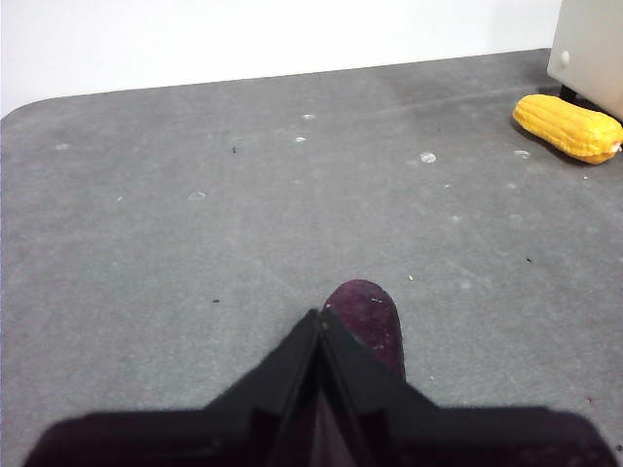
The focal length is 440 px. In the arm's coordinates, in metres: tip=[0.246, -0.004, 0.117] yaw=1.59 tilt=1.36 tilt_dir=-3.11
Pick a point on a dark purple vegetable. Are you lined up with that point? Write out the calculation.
Dark purple vegetable: at (364, 306)
Going straight down, the gripper lands: below the picture
Error right in the picture ~ 0.020 m
Error up in the picture ~ 0.085 m
Picture right, in the arm's axes = (cos(yaw), sin(yaw)) = (cos(1.59), sin(1.59)) = (-0.019, 1.000)
Picture up, in the arm's axes = (-sin(yaw), cos(yaw)) = (-1.000, -0.019)
Move = error right * picture right + error up * picture up = 0.020 * (-0.019, 1.000) + 0.085 * (-1.000, -0.019) = (-0.085, 0.018) m
New position = tip + move = (0.246, -0.004) + (-0.085, 0.018) = (0.161, 0.014) m
Length of the move = sqrt((-0.085)**2 + 0.018**2) = 0.087 m
Lined up (within 0.02 m)? 0.087 >= 0.02, so no
